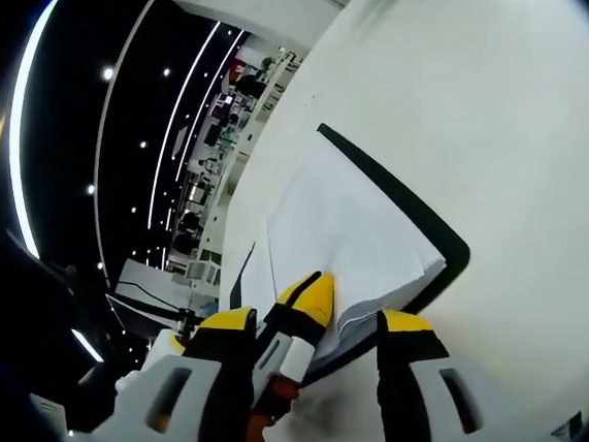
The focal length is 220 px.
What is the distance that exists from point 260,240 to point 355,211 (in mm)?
273

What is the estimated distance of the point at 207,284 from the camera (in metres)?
3.277

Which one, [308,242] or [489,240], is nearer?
[489,240]

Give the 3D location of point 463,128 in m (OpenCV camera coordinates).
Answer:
(0.119, -0.066, 0.110)

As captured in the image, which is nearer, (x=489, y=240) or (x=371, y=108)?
(x=489, y=240)

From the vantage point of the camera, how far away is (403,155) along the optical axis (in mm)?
162

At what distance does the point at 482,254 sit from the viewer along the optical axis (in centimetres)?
8.5

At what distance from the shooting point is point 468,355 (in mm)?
70

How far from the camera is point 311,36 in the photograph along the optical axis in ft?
6.186

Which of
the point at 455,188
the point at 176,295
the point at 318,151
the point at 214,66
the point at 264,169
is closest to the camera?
the point at 455,188

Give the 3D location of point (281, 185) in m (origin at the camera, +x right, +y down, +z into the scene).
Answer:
(-0.028, -0.072, 0.439)

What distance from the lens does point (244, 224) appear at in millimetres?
649

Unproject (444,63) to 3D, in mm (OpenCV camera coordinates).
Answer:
(140, -153, 130)

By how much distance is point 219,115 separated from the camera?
4.462 meters

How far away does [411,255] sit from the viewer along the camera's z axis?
0.119 meters

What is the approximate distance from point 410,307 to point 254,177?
2.350ft

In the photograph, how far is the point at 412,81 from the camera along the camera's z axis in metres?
0.169

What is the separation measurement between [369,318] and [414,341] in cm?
6.0

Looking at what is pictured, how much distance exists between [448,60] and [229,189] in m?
3.232

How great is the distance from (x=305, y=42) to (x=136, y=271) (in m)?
5.412

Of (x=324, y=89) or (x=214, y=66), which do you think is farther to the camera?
(x=214, y=66)

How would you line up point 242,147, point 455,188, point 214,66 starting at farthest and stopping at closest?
1. point 214,66
2. point 242,147
3. point 455,188

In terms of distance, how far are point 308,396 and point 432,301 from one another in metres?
0.159
